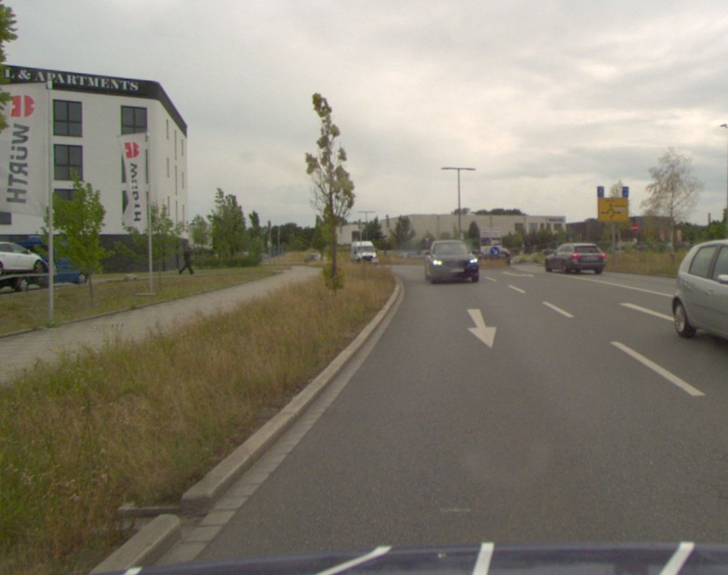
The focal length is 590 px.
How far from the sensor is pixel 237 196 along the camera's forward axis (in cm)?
5778

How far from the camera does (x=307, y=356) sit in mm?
8468

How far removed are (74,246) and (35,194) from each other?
8.89 ft

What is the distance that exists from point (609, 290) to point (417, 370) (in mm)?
11566

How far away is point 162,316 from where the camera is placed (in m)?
14.6

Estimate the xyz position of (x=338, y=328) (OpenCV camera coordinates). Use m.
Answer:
(-0.33, 0.71, 10.79)

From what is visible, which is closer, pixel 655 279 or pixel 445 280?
pixel 655 279

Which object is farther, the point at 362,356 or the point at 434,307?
the point at 434,307

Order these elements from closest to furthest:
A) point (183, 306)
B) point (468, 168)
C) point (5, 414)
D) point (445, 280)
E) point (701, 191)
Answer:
point (5, 414)
point (183, 306)
point (445, 280)
point (701, 191)
point (468, 168)

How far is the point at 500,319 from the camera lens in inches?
472

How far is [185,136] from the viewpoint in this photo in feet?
201

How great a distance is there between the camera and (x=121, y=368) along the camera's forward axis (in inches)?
305

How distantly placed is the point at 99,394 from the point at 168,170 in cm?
4746

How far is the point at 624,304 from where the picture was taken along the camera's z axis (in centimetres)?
1347

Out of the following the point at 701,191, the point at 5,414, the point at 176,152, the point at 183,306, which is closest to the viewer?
the point at 5,414

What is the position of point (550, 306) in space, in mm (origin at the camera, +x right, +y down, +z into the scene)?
(4582, 500, 13753)

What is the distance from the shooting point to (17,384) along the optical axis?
285 inches

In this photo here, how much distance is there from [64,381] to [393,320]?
22.6ft

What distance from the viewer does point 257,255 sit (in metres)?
51.4

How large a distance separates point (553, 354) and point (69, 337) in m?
8.55

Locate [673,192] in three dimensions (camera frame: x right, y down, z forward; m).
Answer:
(21.63, -6.53, 37.31)

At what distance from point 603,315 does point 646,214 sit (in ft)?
105

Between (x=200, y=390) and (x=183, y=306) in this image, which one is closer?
(x=200, y=390)
